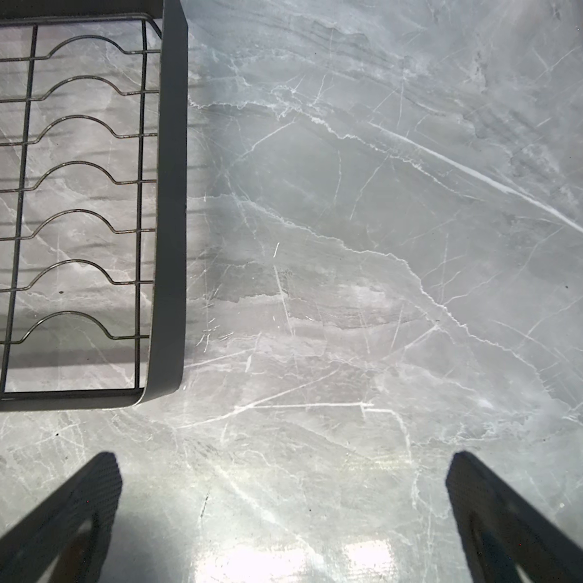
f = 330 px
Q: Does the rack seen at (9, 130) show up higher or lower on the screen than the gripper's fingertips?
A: higher
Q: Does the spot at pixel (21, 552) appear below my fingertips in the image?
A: yes
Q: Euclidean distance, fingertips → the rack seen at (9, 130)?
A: 0.333 meters
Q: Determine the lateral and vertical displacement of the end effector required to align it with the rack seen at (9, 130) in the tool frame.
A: left: 0.232 meters; up: 0.074 meters
